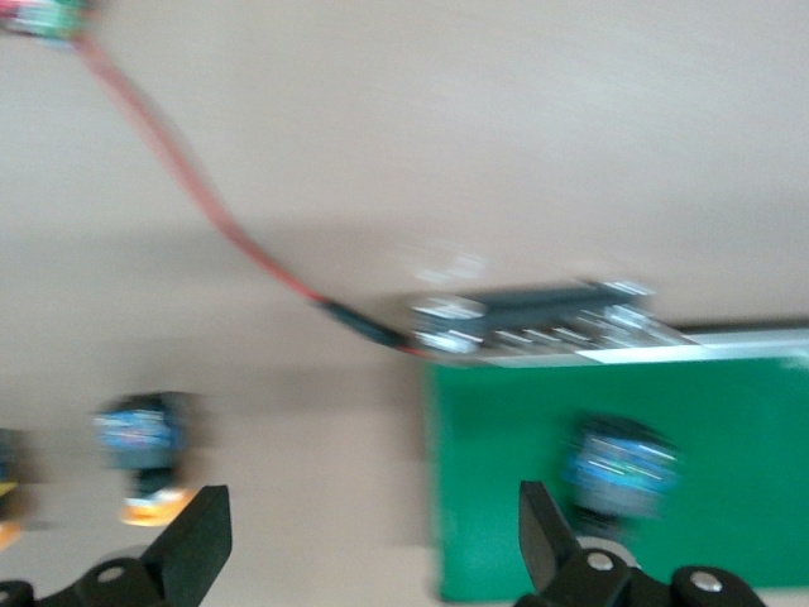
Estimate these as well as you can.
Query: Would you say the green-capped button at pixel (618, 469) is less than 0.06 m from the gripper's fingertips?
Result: No.
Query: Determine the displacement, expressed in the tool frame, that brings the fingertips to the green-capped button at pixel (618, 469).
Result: 0.120 m to the right / 0.029 m down / 0.088 m forward.
